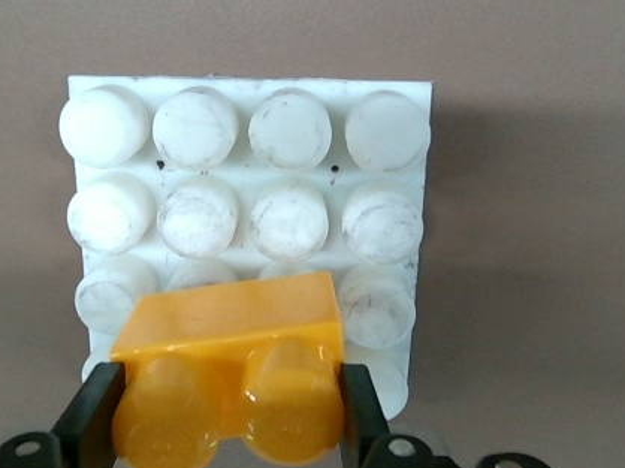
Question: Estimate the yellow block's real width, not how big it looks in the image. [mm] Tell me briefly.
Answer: Roughly 57 mm.

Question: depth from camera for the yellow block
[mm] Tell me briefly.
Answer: Depth: 155 mm.

